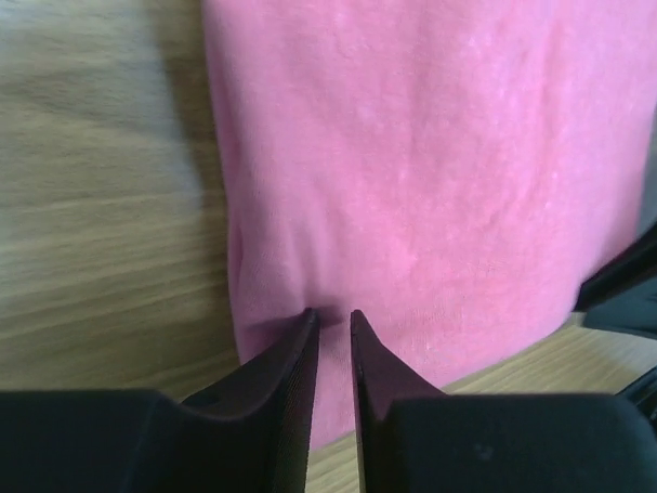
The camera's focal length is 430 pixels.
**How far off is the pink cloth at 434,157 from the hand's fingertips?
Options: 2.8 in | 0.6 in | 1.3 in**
2.8 in

